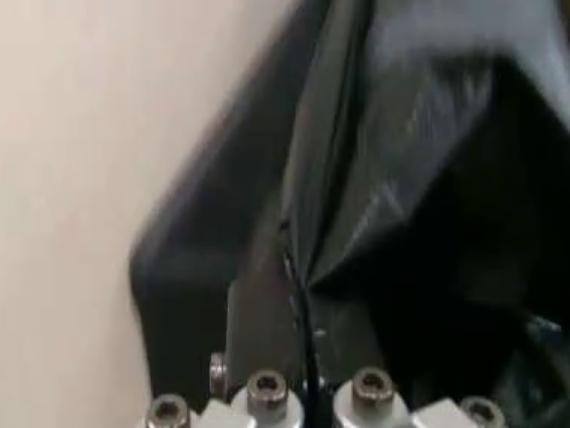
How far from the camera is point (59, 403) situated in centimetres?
28.4

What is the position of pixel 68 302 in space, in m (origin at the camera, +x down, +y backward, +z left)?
(0.038, -0.270, 0.125)

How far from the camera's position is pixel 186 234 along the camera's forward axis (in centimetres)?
26.0

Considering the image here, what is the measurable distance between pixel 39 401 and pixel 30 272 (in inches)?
2.58

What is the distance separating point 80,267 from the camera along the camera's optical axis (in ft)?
0.875

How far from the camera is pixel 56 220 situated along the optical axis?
256mm

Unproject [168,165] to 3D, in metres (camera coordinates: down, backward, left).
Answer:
(-0.020, -0.267, 0.065)

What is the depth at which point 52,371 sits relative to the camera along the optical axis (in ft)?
0.910

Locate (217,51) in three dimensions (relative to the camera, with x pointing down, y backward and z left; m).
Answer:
(-0.063, -0.258, 0.036)

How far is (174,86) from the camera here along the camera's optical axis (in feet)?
0.840

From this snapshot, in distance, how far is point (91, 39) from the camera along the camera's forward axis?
0.780ft

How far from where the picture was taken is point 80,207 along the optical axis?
258 millimetres

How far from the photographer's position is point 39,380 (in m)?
0.277

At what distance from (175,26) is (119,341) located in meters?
0.142
